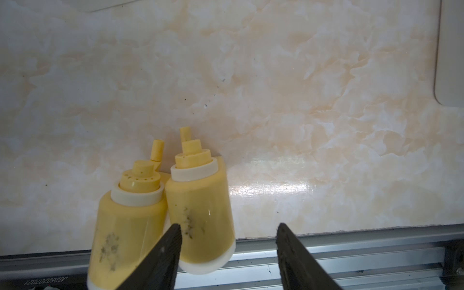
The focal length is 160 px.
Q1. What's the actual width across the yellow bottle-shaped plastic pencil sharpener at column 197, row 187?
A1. 4.3 centimeters

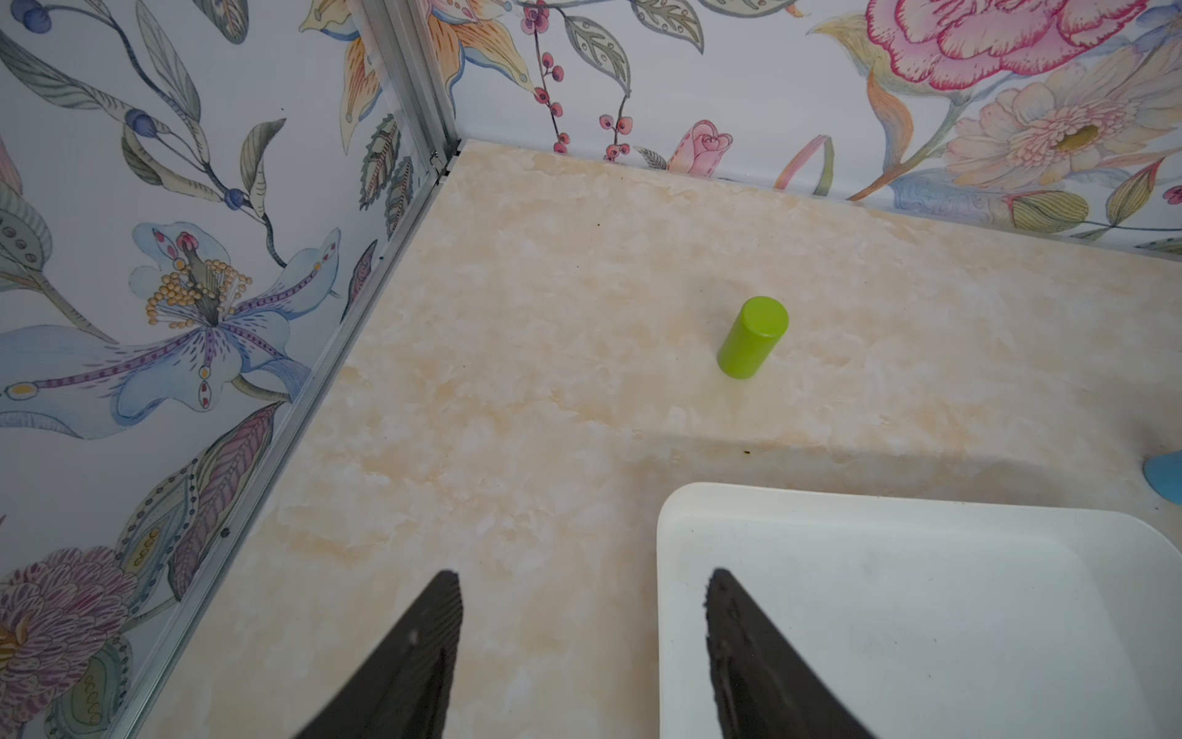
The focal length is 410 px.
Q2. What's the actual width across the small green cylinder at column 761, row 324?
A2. 2.8 centimeters

